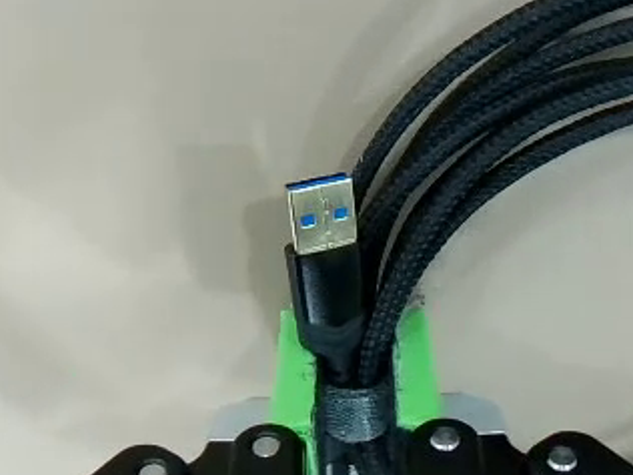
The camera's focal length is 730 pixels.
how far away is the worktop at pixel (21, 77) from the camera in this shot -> 13.6 cm
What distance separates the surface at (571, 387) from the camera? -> 16.7 cm
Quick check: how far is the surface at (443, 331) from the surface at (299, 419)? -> 5.2 cm
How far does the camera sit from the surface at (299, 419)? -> 11.8 cm
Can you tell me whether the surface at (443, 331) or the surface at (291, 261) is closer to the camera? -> the surface at (291, 261)
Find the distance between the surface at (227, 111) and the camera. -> 13.9 cm
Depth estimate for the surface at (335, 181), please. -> 12.5 cm
